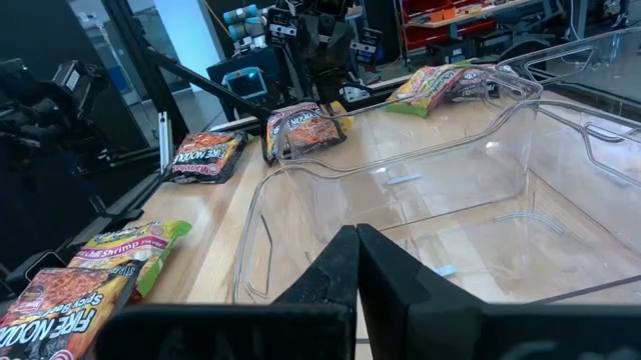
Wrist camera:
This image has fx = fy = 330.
(1) A horizontal line sweeps up the photo from the bottom edge. Which of the dark orange noodle packet near (210, 150) or the yellow Maruchan packet near (143, 243) does it touch first?
A: the yellow Maruchan packet B: the dark orange noodle packet
Solution: A: the yellow Maruchan packet
(2) Would the dark orange noodle packet near (210, 150) lead if the yellow Maruchan packet near (143, 243) and the dark orange noodle packet near (210, 150) got reeled in toward the camera together?
A: no B: yes
Solution: A: no
(3) At a constant speed, which of the yellow Maruchan packet near (143, 243) or the dark orange noodle packet near (210, 150) would the camera reach sooner if heading straight for it?
A: the yellow Maruchan packet B: the dark orange noodle packet
Solution: A: the yellow Maruchan packet
(4) To move the dark orange noodle packet near (210, 150) to the centre of the picture, should it be slid right or left?
A: right B: left
Solution: A: right
